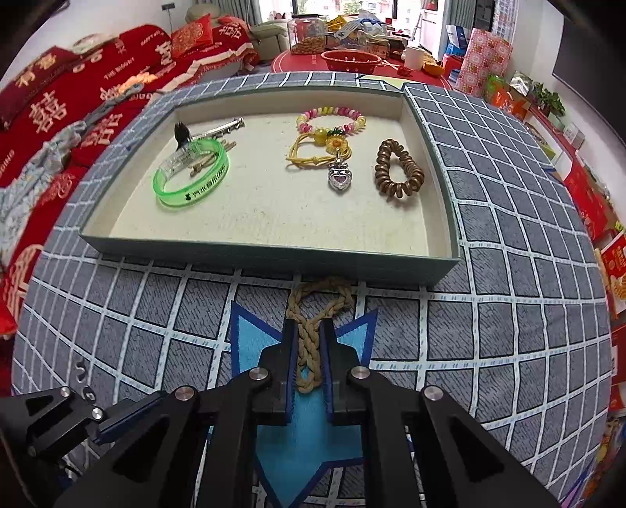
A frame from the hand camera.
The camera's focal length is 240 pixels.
From where the picture was taken, the red-clothed round table seen at (313, 65) is about 64 cm away.
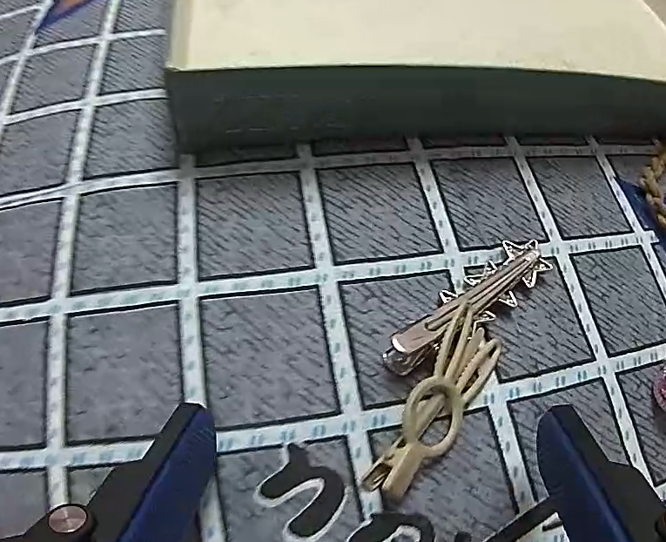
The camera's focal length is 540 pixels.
From where the picture was taken, the spot at (381, 35) is about 27 cm away.
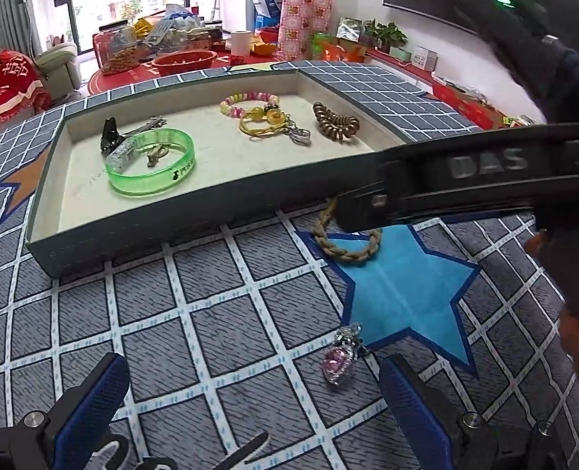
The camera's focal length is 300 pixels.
From where the picture was taken, the pink gem pendant seen at (341, 357) is about 12 cm away.
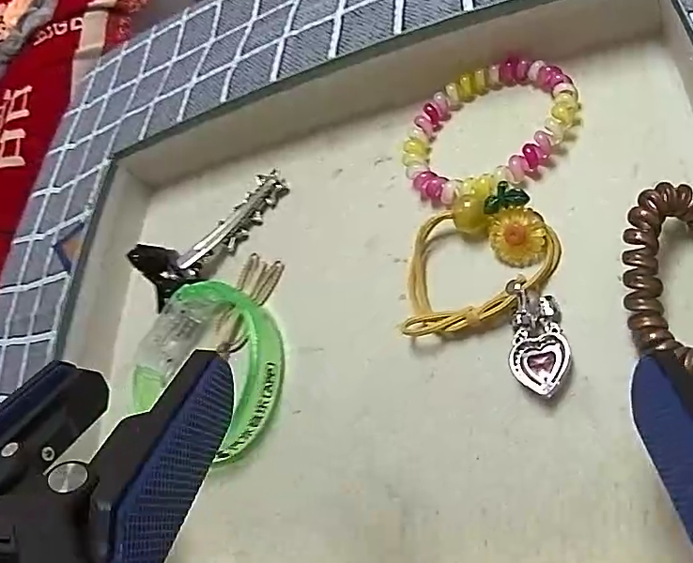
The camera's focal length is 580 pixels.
From where the picture was taken, the spiked silver hair clip seen at (244, 218) is about 26 cm away.
